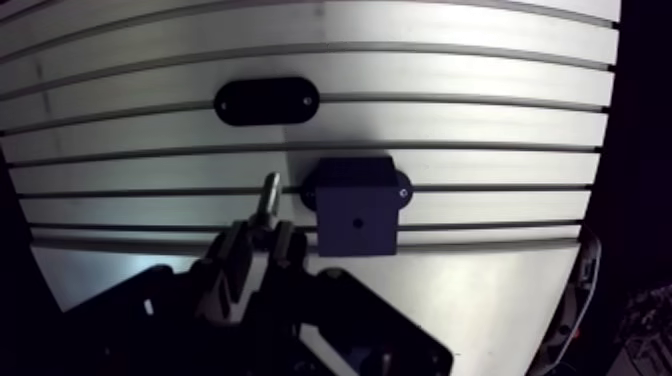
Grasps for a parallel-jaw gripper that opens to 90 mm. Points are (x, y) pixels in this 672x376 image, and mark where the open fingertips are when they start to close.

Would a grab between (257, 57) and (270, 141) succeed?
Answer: Yes

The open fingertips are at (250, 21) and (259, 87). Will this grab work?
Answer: No

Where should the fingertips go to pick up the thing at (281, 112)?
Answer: [[264, 67], [269, 131]]

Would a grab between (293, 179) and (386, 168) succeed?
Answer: No

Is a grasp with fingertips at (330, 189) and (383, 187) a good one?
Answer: No

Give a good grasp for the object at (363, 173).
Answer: [[310, 207], [402, 206]]

